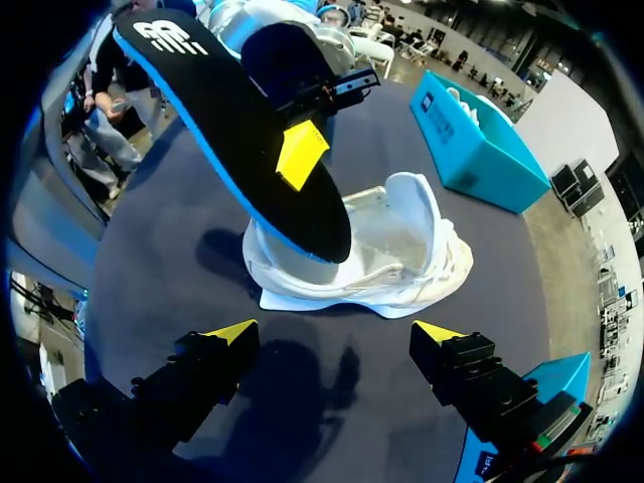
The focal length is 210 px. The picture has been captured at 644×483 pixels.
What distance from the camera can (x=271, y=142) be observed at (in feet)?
0.35

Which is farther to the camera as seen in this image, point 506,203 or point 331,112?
point 506,203

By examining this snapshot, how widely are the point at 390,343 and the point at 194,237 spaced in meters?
0.29

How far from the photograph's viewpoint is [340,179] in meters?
0.33

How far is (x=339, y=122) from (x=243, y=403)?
0.52 metres

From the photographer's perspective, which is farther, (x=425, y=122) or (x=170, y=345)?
(x=425, y=122)

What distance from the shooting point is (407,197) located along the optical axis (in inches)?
6.11

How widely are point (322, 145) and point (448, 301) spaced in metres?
0.27

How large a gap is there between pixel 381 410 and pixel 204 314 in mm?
245

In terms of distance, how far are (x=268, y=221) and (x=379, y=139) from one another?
397 mm

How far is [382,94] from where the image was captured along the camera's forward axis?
1.743 ft

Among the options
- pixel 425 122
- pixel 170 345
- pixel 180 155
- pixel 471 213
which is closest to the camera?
pixel 170 345

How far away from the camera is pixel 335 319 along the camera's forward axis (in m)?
0.24

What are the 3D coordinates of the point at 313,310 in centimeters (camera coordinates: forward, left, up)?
(24.0, 2.7, -7.4)

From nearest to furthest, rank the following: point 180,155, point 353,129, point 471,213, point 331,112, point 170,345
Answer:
point 331,112 < point 170,345 < point 180,155 < point 471,213 < point 353,129

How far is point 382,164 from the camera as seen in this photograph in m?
0.37

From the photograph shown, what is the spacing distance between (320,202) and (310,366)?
0.588 feet

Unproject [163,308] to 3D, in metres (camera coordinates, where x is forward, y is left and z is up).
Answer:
(0.197, 0.222, -0.079)

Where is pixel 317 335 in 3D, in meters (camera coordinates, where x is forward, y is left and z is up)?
(0.229, 0.021, -0.101)

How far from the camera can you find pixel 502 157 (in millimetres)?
275

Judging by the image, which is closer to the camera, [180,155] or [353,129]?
[180,155]

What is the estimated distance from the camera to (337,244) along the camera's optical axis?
6.34 inches

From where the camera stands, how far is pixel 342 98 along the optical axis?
148mm
